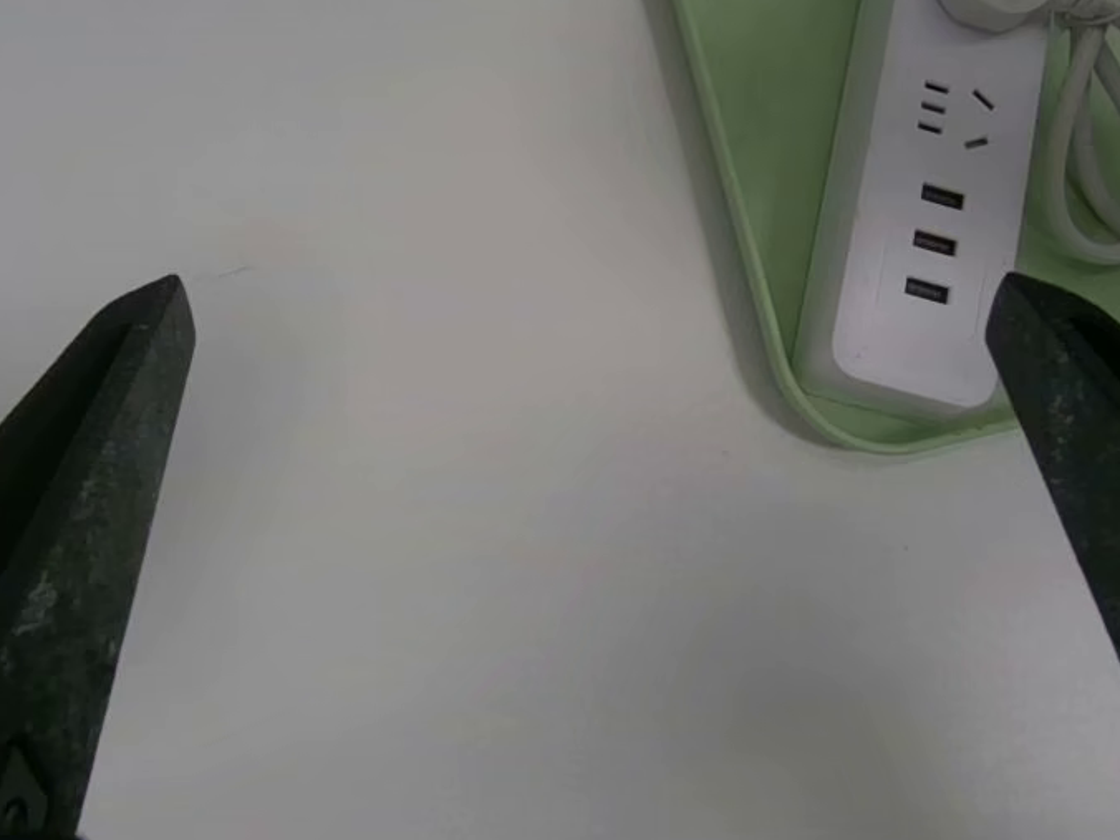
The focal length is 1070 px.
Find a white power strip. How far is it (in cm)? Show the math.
Location: (941, 98)
Edges: (851, 57), (1040, 88)
Apparent size = sqrt((1040 - 851)^2 + (88 - 57)^2) = 192 px
Physical size: about 5.5 cm
Depth = focal length * physical size / apparent size = 1070 * 5.5 / 192 = 30.7 cm
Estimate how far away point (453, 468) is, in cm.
30.9
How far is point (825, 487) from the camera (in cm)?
31.7
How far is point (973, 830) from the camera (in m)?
0.302
